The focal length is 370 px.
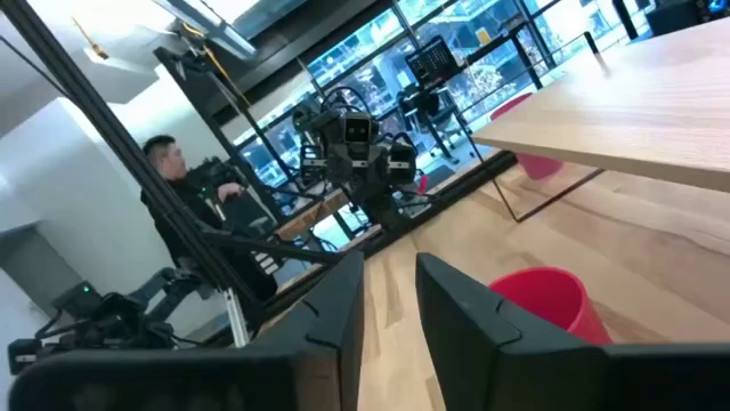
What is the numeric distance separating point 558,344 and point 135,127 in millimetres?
4170

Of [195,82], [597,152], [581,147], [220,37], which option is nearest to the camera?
[597,152]

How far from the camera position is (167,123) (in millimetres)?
3559

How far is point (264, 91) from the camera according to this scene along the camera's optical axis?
425.9 centimetres

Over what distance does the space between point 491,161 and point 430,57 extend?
3.427 metres

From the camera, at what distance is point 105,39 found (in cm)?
302.2

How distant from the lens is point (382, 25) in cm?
406.8

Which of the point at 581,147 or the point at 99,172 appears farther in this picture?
the point at 99,172

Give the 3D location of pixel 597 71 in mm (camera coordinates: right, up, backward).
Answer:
(261, 149, -412)

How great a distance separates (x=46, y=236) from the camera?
12.155ft

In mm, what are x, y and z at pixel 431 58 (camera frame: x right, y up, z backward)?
(714, 1527, -3888)

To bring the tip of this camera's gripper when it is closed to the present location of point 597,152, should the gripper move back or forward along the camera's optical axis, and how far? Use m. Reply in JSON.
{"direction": "forward", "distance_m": 0.134}

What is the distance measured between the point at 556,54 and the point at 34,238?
18.086 ft

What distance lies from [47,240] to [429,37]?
4427 millimetres

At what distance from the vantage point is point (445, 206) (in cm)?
77.7

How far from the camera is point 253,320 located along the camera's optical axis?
31.66 inches

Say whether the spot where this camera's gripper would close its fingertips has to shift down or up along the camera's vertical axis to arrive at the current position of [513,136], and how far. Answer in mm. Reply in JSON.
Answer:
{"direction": "up", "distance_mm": 91}

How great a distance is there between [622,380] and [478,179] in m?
0.778

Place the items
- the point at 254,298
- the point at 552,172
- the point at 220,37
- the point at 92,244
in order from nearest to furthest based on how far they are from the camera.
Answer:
the point at 552,172, the point at 254,298, the point at 220,37, the point at 92,244

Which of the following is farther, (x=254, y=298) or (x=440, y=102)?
(x=440, y=102)

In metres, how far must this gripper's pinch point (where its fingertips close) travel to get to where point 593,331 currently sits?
0.178

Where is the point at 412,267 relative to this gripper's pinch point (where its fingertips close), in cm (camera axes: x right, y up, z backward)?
(7.1, -8.6, -51.2)

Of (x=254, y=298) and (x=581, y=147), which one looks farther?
(x=254, y=298)

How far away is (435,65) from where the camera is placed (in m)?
3.896

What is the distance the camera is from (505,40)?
148.45 inches

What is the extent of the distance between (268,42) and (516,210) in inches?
166.51

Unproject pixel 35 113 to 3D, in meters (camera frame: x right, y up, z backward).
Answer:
(-3.169, 0.880, -3.561)
